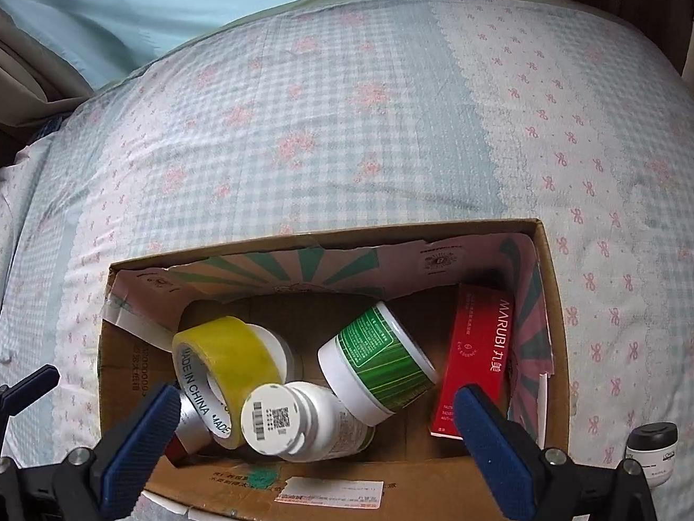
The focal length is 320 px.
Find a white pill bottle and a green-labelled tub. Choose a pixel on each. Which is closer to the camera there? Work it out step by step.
White pill bottle: pixel (308, 421), depth ≈ 16.3 cm
Green-labelled tub: pixel (378, 361), depth ≈ 18.7 cm
Comparison: 16.3 < 18.7
Closer: white pill bottle
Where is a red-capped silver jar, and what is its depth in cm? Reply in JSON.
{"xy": [188, 427], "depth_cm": 23.1}
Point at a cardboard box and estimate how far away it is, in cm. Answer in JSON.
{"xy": [557, 356], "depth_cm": 13.1}
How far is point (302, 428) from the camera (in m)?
0.159
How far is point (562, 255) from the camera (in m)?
0.217
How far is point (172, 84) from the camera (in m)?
0.451
